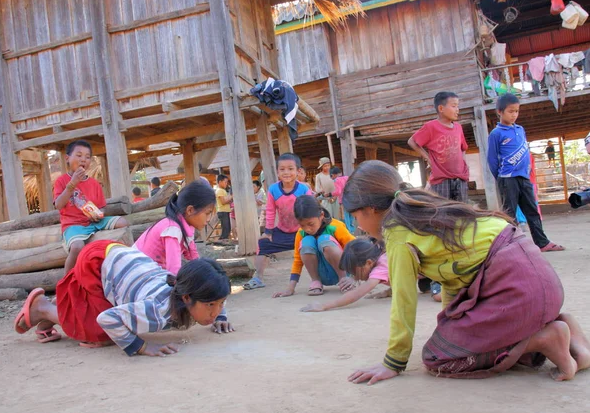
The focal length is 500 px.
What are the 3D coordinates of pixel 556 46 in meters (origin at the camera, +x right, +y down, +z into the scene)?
(7.33, -4.49, 13.96)

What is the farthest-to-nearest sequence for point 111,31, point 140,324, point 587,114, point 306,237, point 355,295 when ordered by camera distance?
point 587,114 → point 111,31 → point 306,237 → point 355,295 → point 140,324

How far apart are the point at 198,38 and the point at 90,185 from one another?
9.31 ft

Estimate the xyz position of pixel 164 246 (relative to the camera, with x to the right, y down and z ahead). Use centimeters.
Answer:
(-88, 27, 335)

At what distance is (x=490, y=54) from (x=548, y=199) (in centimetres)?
975

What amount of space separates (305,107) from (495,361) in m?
6.34

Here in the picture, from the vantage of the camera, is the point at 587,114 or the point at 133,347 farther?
the point at 587,114

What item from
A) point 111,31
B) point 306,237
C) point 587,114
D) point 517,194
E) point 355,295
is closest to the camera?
point 355,295

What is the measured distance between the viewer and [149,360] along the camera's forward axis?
2601 millimetres

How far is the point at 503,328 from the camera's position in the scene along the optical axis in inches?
71.9

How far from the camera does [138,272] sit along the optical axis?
2815mm

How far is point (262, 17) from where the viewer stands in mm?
8683

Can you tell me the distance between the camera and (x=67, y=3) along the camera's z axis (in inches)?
291

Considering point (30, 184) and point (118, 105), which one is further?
point (30, 184)

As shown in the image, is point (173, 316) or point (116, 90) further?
point (116, 90)

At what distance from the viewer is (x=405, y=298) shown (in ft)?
6.23

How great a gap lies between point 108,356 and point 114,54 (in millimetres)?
5598

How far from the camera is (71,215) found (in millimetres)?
4808

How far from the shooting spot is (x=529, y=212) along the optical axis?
5243 millimetres

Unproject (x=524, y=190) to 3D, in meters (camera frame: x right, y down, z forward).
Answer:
(2.44, -0.17, 5.30)

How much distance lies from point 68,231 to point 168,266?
6.74 feet

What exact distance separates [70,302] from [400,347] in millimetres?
2011

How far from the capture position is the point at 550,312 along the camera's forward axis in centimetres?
181
